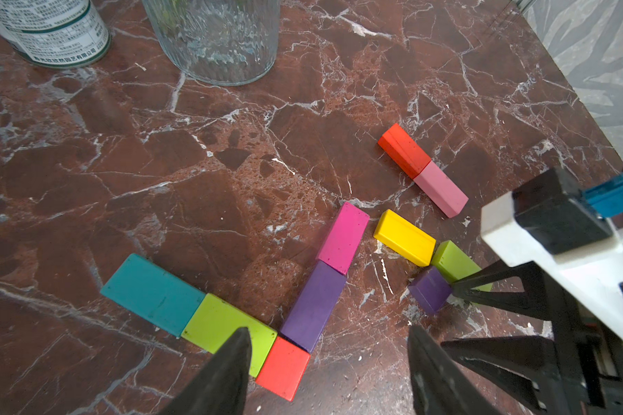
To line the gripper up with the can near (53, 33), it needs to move 22 centimetres to the left.
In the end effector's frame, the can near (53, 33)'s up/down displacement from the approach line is 12 centimetres up.
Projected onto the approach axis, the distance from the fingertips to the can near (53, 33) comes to 17 centimetres.
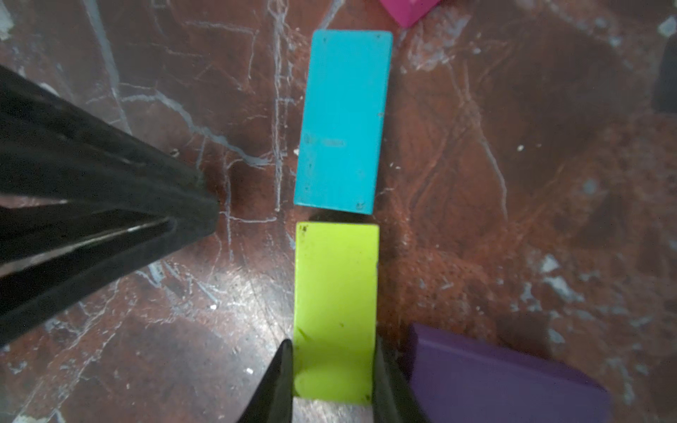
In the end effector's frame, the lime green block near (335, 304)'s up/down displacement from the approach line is 2 centimetres up.
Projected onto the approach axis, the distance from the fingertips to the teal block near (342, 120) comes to 3 centimetres.
